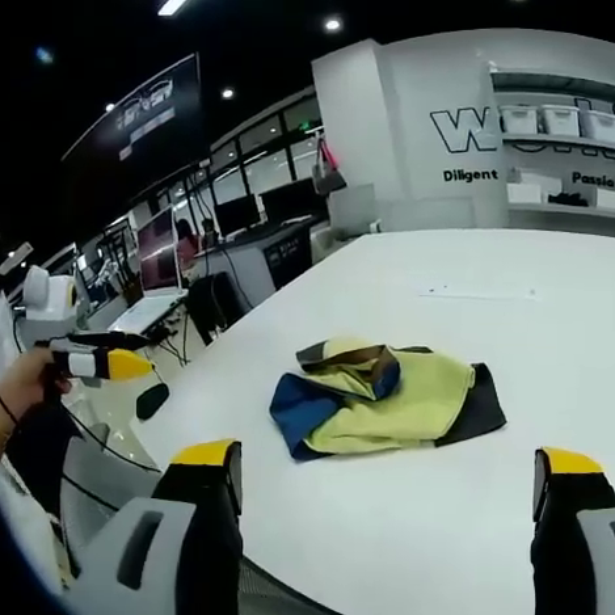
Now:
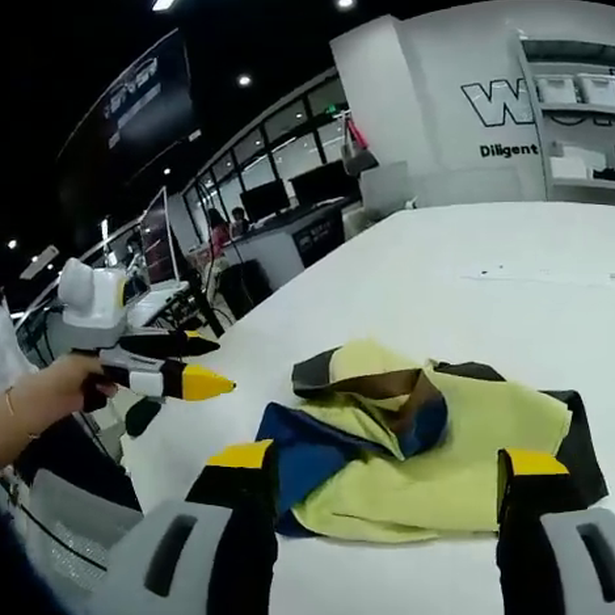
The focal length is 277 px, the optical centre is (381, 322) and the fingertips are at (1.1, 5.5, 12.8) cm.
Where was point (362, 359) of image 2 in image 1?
[344, 347]
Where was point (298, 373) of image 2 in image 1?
[301, 356]
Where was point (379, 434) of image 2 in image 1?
[359, 386]
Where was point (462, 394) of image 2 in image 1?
[408, 361]
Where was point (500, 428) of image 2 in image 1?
[432, 380]
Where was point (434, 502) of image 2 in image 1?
[395, 423]
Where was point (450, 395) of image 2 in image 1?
[402, 361]
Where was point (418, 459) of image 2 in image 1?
[384, 401]
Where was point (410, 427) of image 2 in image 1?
[378, 378]
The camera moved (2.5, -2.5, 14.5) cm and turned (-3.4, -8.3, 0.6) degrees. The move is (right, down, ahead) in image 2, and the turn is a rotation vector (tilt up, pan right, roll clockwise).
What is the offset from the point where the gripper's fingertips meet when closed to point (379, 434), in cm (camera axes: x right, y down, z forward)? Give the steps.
Same point in image 1: (359, 386)
Lens distortion: small
Corrected for the turn = (359, 386) rotated by (3.4, 8.3, -0.6) degrees = (400, 369)
Parallax in y = 369 - 434 = -65 px
Pixels from centre = 369 - 322 = 47 px
Depth = (focal length · move down - pixels from centre · move ahead) / parallax = (277 · (-2.5) - 47 · 14.5) / (-65) = (-692.5 - 681.5) / (-65) = -1374 / (-65) = 21.1 cm
Right of the camera ≈ -0.2 cm
Down from the camera ≈ 9.1 cm
From the fingertips = (right, down, depth) - fingertips = (-0.2, 9.1, 21.1) - (1.1, 5.5, 12.8) = (-1.3, 3.6, 8.3) cm
Would closing now pinch that exact spot? no
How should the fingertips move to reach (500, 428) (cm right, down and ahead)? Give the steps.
Same point in image 1: (432, 380)
Lens distortion: too large to triangulate
Depth by eye ≈ 17.1 cm
Right of the camera ≈ 8.3 cm
Down from the camera ≈ 7.4 cm
From the fingertips = (right, down, depth) - fingertips = (8.3, 7.4, 17.1) - (1.1, 5.5, 12.8) = (7.2, 1.9, 4.3) cm
Would closing now pinch that exact spot? no
